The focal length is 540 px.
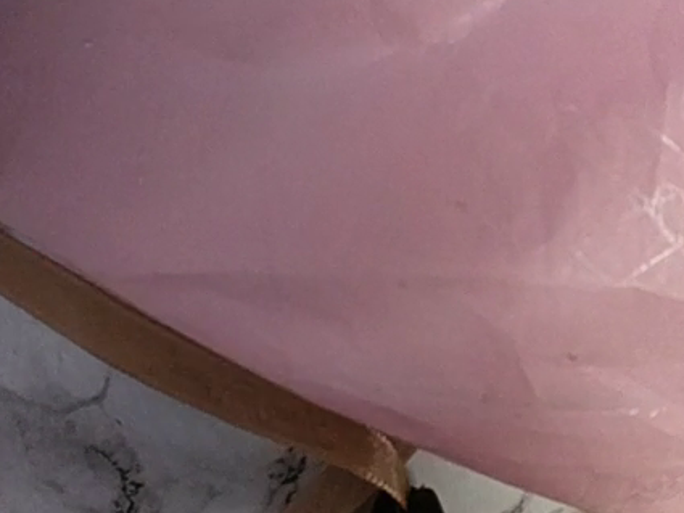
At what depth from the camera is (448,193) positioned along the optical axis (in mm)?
62

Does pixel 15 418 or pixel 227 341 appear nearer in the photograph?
pixel 227 341

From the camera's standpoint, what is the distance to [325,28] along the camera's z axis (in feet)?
0.193

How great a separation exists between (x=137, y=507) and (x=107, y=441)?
0.015m

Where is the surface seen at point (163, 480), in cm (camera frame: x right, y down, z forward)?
(-3.4, 4.2, 9.3)

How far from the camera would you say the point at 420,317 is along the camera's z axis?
65 millimetres

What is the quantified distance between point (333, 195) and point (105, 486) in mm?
75

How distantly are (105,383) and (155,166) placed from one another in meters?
0.048

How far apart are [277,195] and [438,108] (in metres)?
0.021

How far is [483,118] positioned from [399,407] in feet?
0.125

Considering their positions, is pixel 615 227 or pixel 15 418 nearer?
pixel 615 227

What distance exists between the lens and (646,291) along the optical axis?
0.209 feet

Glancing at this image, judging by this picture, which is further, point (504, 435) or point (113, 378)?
point (113, 378)

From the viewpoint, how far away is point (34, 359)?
0.089 m

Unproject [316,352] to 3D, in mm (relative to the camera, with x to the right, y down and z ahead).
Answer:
(-3, 12, 67)

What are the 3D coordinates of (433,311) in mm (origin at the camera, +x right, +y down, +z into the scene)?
(11, 7, 65)

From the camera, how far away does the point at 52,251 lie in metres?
0.066

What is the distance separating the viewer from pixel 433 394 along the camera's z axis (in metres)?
0.068

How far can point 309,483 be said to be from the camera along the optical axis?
0.095 meters

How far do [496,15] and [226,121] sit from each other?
3.4 cm

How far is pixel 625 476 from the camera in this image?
0.072 m
